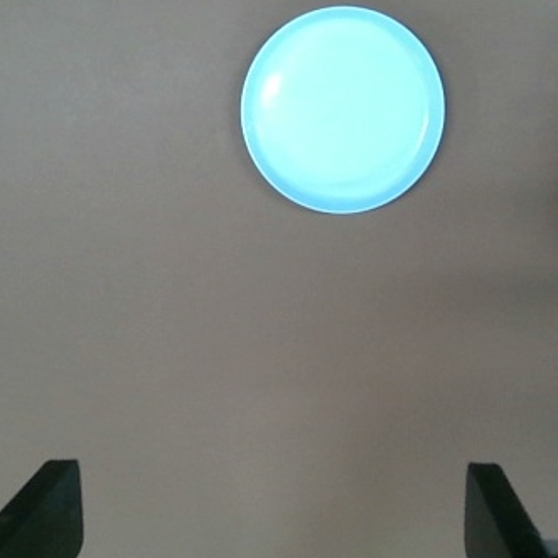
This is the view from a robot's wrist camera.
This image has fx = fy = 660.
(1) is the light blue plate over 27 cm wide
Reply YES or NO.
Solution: NO.
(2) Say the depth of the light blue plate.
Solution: Approx. 60.7 cm.
